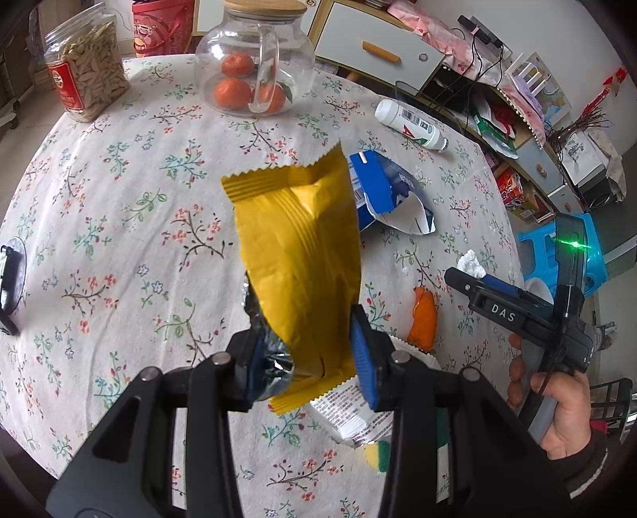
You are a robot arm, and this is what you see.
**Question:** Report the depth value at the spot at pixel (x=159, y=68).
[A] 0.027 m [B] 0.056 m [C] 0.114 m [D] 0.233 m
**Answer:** D

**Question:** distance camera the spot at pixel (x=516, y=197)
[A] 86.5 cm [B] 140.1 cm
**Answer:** A

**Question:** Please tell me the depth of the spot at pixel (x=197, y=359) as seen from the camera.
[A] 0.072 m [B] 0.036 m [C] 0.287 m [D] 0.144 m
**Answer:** D

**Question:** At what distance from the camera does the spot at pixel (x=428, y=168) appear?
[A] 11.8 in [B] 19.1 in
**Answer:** A

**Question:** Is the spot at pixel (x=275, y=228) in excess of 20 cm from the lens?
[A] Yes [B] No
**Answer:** B

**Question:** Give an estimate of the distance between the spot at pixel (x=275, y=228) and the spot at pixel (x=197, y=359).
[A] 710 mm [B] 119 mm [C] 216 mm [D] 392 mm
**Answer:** B

